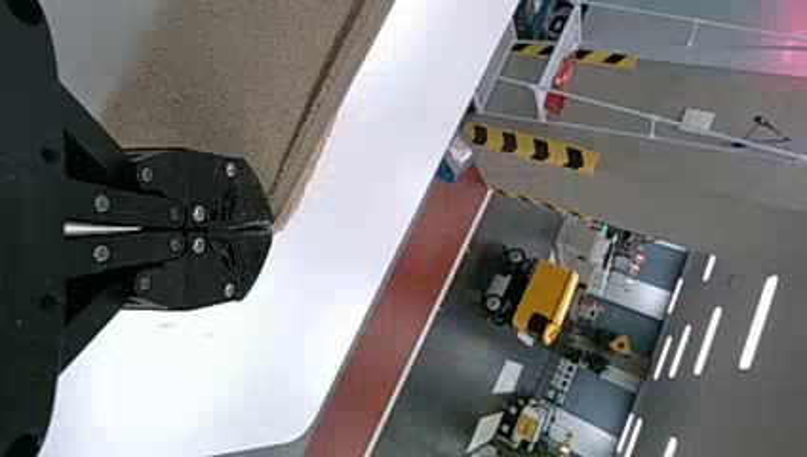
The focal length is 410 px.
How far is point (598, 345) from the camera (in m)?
12.625
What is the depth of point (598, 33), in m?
2.397
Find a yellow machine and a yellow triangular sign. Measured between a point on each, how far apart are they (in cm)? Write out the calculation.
Yellow machine: pixel (545, 303), depth: about 391.8 cm
Yellow triangular sign: pixel (627, 351), depth: about 356.4 cm
Difference in the image plane: about 69.5 cm
Depth difference = 391.8 - 356.4 = 35.4 cm
Distance = sqrt(difference in the image plane^2 + depth difference^2) = sqrt(69.5^2 + 35.4^2) = 78.0 cm
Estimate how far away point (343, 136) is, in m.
0.477
